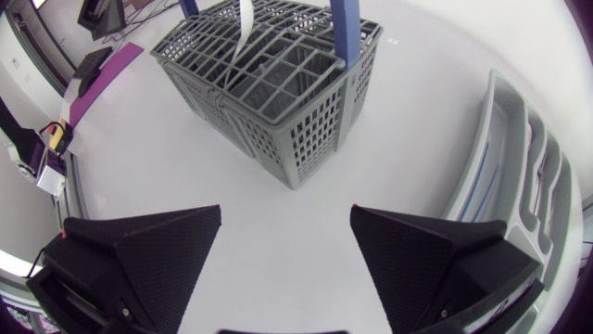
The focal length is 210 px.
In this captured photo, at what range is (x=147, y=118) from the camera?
309mm

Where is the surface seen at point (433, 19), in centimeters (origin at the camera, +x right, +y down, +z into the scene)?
(38.8, -36.4, 37.3)

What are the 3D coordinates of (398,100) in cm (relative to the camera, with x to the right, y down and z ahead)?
(15.4, -7.7, 25.7)

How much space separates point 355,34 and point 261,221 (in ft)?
0.61

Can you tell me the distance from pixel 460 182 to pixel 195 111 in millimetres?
339

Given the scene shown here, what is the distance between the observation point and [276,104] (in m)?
0.12

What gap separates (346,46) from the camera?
0.11m

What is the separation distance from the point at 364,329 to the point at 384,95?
288 mm

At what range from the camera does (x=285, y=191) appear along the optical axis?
0.22 meters

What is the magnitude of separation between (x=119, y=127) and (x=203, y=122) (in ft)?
0.70

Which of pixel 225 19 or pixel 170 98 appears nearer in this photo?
pixel 225 19

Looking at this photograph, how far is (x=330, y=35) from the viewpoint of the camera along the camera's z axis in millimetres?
144

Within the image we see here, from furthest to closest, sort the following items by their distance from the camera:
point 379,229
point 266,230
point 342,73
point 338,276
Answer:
point 266,230
point 338,276
point 342,73
point 379,229

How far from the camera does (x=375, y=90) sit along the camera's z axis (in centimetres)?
27.0

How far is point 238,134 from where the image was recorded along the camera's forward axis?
0.627 ft

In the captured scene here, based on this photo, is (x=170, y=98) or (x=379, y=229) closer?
(x=379, y=229)

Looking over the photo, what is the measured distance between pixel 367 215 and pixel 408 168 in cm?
16.4

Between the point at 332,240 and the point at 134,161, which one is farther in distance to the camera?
the point at 134,161

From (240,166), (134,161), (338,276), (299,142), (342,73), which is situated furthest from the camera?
(134,161)

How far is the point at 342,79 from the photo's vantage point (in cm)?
12.4

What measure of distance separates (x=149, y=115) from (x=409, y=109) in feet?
1.36

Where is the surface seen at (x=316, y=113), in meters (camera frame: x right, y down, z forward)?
(0.019, -0.028, 0.136)

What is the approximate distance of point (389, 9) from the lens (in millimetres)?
397
